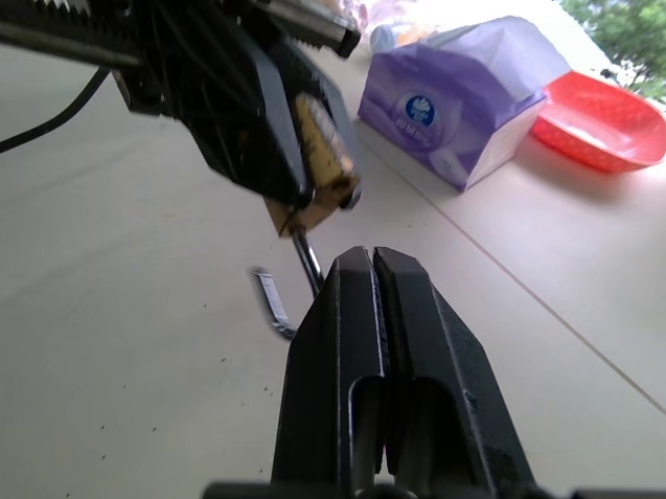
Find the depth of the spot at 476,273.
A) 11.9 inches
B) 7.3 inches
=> A
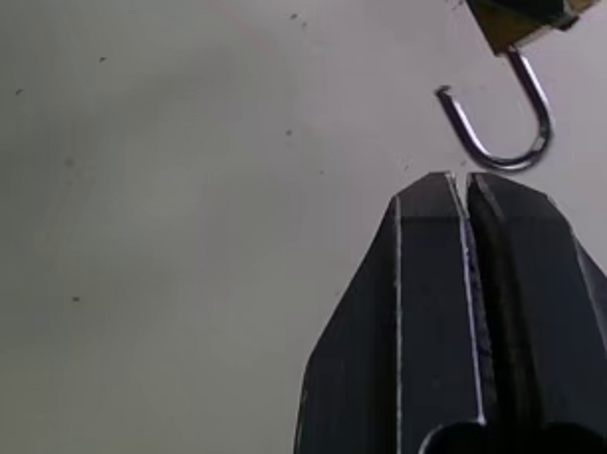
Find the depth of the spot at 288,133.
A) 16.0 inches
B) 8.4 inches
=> B
